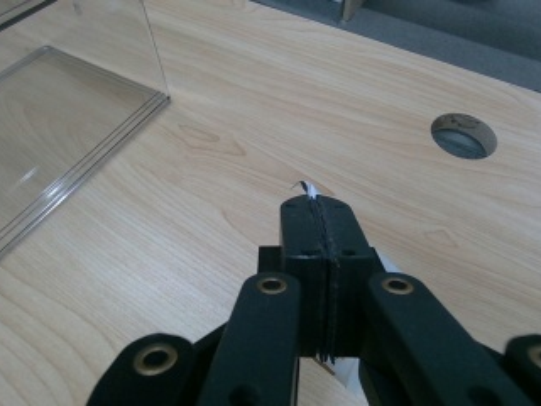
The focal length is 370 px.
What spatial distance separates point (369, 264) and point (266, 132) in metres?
0.216

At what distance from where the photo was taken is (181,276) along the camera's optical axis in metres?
0.218

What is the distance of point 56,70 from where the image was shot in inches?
12.96

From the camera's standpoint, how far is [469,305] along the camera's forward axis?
20.5cm

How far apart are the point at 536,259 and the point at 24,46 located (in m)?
0.444

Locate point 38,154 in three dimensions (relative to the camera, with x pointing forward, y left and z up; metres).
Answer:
(0.274, 0.172, 0.036)

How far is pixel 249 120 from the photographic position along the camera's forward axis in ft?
0.954

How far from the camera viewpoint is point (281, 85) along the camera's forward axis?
315 mm

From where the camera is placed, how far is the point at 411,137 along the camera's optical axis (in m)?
0.278

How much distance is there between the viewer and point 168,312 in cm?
20.6

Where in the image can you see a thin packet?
(310,188)

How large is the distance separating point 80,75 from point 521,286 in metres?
0.370

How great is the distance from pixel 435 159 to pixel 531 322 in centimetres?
12.1

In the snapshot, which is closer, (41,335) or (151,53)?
(41,335)

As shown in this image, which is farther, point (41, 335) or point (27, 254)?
point (27, 254)

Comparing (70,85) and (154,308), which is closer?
(154,308)

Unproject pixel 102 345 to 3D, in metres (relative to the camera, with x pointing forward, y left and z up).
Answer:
(0.197, 0.089, -0.076)

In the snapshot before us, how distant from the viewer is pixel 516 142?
273 millimetres

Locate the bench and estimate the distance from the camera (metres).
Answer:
(514, 246), 0.225 metres
